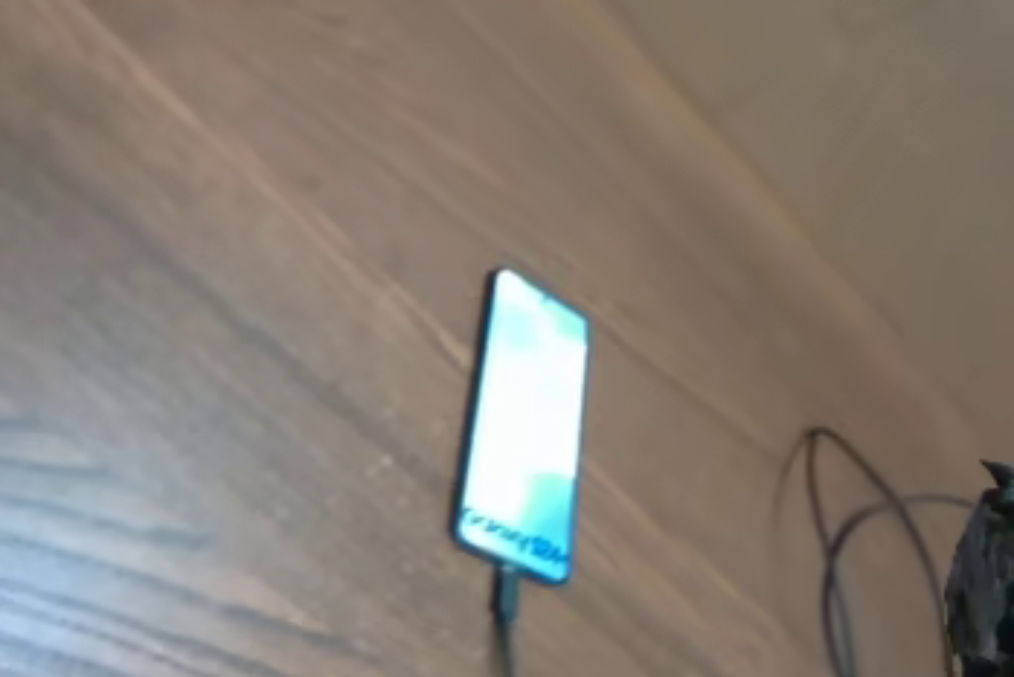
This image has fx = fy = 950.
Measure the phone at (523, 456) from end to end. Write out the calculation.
True size ≈ 15.3 cm
Edges: (510, 562), (544, 291)
Size in pixels = sqrt((544 - 510)^2 + (562 - 291)^2) = 273 px
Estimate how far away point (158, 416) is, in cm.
37.3
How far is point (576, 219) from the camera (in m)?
0.61
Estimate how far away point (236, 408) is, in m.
0.40
